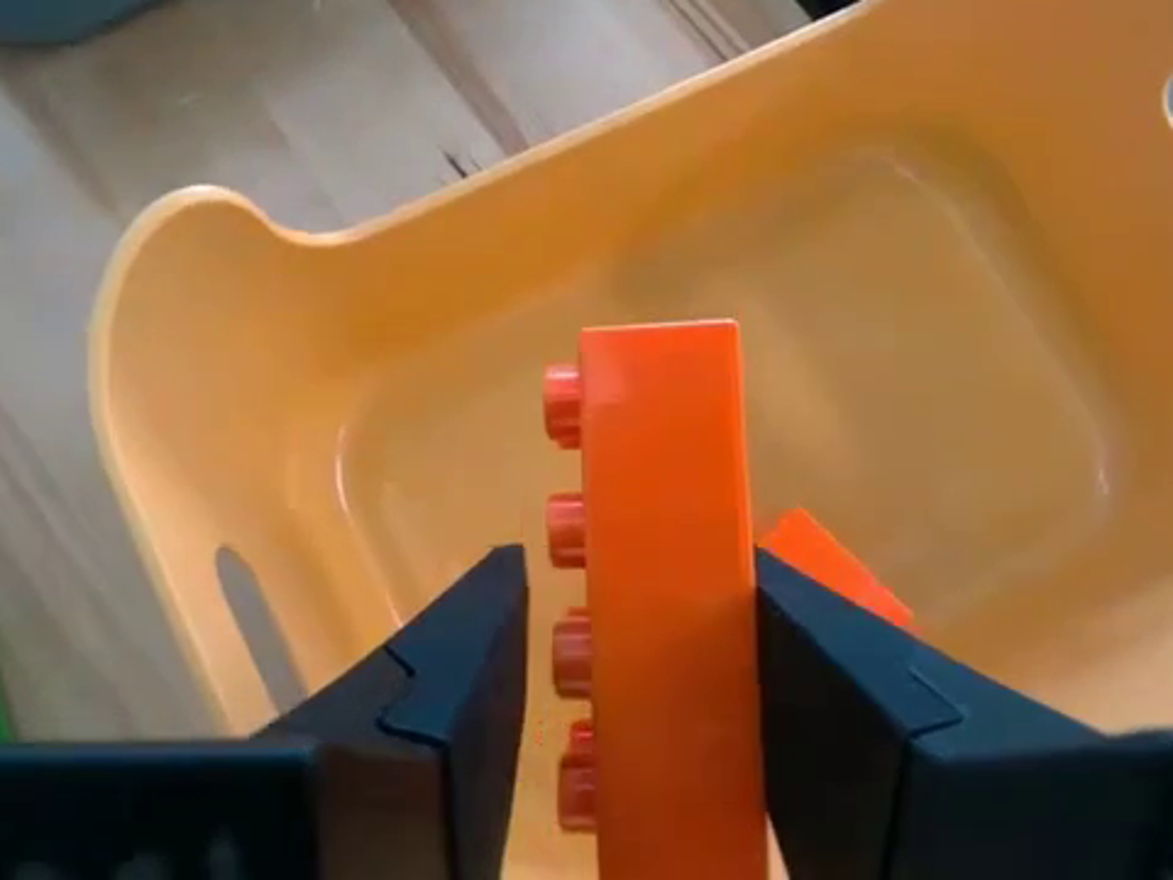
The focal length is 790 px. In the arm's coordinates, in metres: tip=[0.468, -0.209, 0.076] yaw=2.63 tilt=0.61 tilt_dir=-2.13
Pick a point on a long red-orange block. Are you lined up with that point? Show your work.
Long red-orange block: at (665, 575)
Going straight down, the gripper lands at: (631, 577)
Gap right in the image ≈ 0.002 m
Gap up in the image ≈ -0.001 m
Image right, in the arm's axes = (cos(yaw), sin(yaw)) = (cos(2.63), sin(2.63)) = (-0.872, 0.490)
Image up, in the arm's axes = (-sin(yaw), cos(yaw)) = (-0.490, -0.872)
Move = gap right × image right + gap up × image up = 0.002 × (-0.872, 0.490) + (-0.001) × (-0.490, -0.872) = (-0.001, 0.002) m
Target = tip + move = (0.468, -0.209) + (-0.001, 0.002) = (0.467, -0.207) m
Length of the move = √((-0.001)² + 0.002²) = 0.002 m
Lined up (within 0.02 m)? 0.002 < 0.02, so yes
